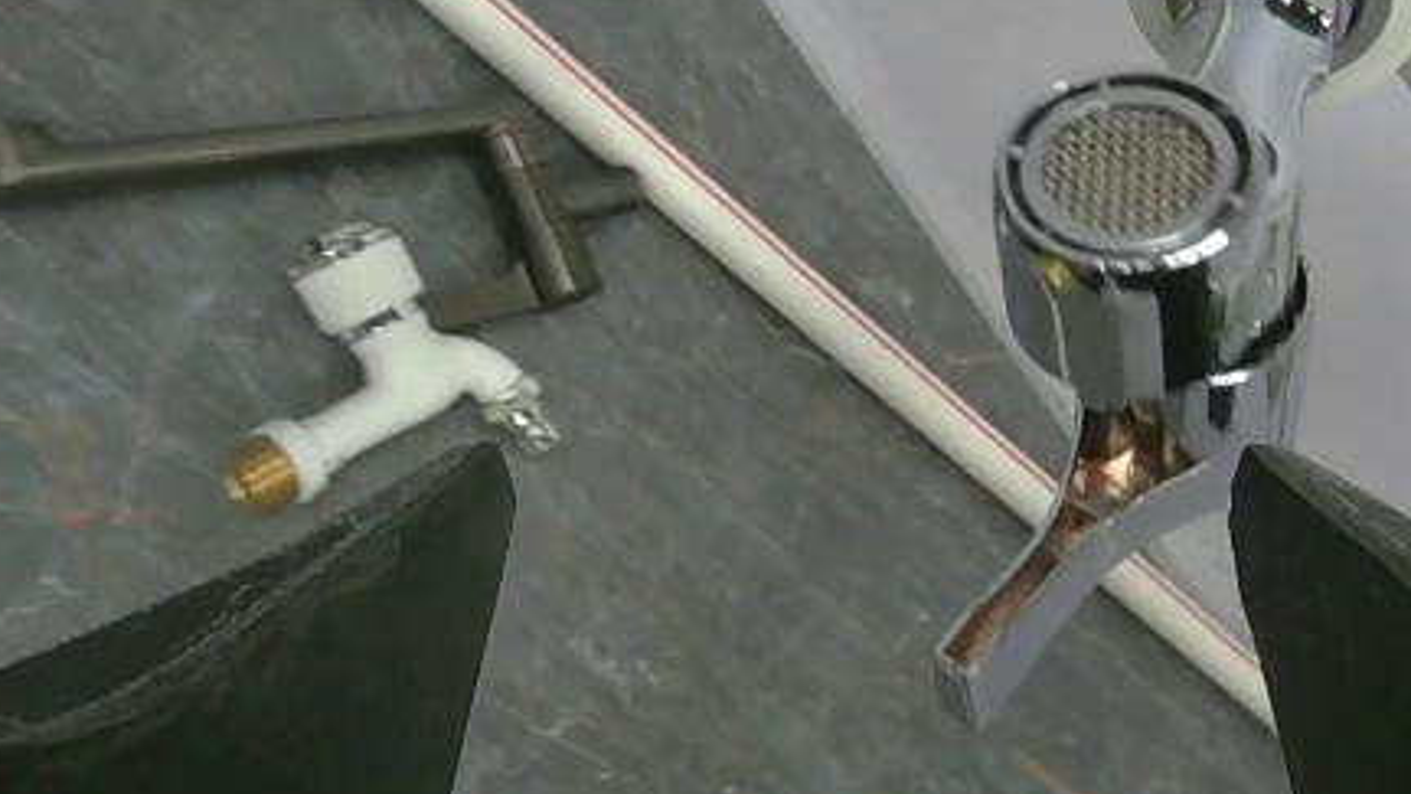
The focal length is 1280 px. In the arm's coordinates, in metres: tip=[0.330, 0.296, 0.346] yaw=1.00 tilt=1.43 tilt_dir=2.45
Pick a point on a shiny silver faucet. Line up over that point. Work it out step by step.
Shiny silver faucet: at (1095, 276)
Where the gripper would land: (866, 475)
Offset right in the image ≈ -0.017 m (as if seen from straight overhead; perspective puts the point's pixel right of the landing spot)
Offset up in the image ≈ -0.001 m
Image right, in the arm's axes = (cos(yaw), sin(yaw)) = (cos(1.00), sin(1.00)) = (0.540, 0.841)
Image up, in the arm's axes = (-sin(yaw), cos(yaw)) = (-0.841, 0.540)
Move = offset right × image right + offset up × image up = -0.017 × (0.540, 0.841) + (-0.001) × (-0.841, 0.540) = (-0.008, -0.015) m
Target = tip + move = (0.330, 0.296) + (-0.008, -0.015) = (0.322, 0.281) m
Distance to move = √((-0.008)² + (-0.015)²) = 0.017 m
Already lined up (within 0.02 m)? 0.017 < 0.02, so yes
